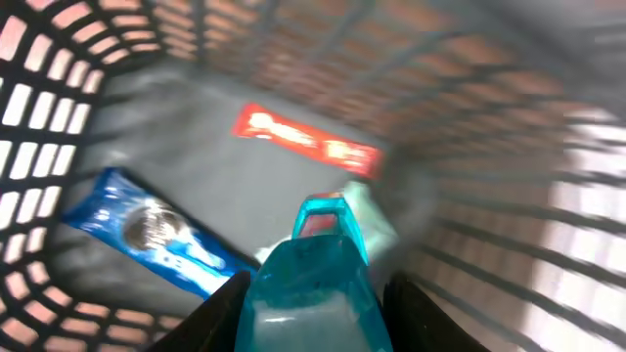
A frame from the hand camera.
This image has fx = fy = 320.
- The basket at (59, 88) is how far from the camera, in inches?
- around 8.5 in
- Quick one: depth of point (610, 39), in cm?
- around 12.3 cm
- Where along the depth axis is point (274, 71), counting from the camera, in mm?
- around 252 mm
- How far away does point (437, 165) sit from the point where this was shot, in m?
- around 0.353 m
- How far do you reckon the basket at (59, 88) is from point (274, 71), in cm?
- around 15.0 cm
